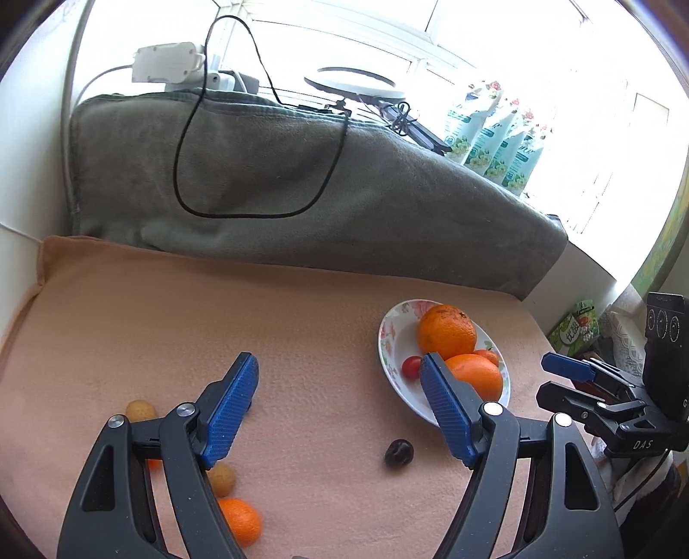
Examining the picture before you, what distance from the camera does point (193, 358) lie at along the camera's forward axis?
21.0 centimetres

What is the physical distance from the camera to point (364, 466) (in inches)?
7.21

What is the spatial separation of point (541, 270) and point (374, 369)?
0.43 m

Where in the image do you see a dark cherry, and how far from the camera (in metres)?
(398,452), 0.184 metres

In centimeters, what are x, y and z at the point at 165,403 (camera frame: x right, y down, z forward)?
(-14.4, 9.8, 16.8)

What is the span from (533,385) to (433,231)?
285mm

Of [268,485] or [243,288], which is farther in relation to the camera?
[243,288]

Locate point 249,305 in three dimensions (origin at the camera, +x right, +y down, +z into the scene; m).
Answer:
(-0.098, 0.022, 0.276)

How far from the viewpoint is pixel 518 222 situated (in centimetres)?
34.6

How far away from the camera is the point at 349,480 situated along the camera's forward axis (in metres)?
0.17

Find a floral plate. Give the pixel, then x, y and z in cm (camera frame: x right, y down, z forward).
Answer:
[389,339], at (5.3, 5.7, 27.3)

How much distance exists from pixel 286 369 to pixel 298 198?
0.17 metres

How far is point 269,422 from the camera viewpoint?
192 mm

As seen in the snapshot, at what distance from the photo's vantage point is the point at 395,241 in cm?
31.8

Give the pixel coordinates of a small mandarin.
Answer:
(241,520)

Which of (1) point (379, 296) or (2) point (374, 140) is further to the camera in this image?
(1) point (379, 296)

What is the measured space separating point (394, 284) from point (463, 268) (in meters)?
0.13

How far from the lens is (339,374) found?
9.80 inches

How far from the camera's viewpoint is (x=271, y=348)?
248mm

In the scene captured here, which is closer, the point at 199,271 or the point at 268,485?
the point at 268,485
